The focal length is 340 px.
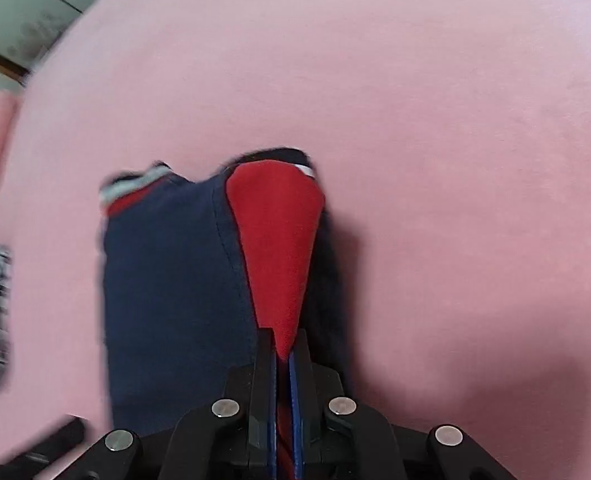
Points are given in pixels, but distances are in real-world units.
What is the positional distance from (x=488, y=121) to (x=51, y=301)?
0.434 m

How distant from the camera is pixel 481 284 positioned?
14.3 centimetres

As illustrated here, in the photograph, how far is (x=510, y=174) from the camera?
0.147 m

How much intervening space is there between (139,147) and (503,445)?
36.0 centimetres

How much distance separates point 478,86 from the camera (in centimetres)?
16.5

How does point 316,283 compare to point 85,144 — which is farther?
point 85,144

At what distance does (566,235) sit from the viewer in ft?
0.414

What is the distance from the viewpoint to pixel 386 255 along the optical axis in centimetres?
16.9

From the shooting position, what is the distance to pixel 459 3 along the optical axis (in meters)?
0.182

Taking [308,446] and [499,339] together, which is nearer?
[308,446]

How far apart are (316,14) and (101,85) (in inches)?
13.45

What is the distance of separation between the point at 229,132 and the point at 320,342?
17.1cm

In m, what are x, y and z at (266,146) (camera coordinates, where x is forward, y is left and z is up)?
(0.226, 0.019, 0.063)

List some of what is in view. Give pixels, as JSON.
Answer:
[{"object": "folded sweater", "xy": [174, 295]}, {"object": "red panel", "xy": [275, 252]}]

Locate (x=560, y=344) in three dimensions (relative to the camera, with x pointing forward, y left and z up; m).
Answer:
(0.117, -0.122, -0.046)

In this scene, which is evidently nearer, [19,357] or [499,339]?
[499,339]

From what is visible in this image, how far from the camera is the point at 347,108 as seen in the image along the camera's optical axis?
20.3 cm

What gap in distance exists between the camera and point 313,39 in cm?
23.6
